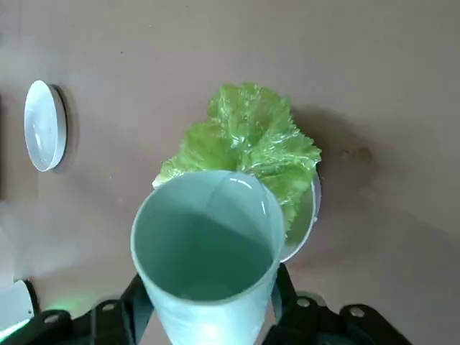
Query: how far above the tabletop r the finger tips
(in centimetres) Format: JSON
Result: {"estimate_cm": 12.5}
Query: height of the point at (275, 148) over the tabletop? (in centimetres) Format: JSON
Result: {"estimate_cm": 6.4}
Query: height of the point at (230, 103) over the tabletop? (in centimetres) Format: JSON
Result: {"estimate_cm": 6.3}
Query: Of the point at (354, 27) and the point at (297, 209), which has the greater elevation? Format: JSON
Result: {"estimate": "point at (297, 209)"}
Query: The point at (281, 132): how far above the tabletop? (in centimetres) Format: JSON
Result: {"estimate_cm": 6.3}
